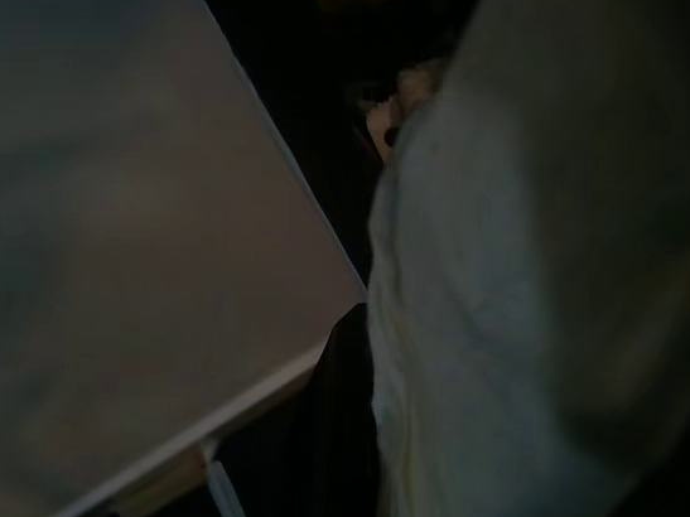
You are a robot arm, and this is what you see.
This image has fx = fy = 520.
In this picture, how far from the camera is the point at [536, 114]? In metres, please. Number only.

0.085

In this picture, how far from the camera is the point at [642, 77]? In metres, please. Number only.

0.082

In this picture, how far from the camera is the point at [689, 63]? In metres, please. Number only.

0.080

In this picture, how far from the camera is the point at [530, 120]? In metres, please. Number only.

0.085

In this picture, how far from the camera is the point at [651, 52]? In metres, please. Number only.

0.082

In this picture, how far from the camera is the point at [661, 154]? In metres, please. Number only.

0.079

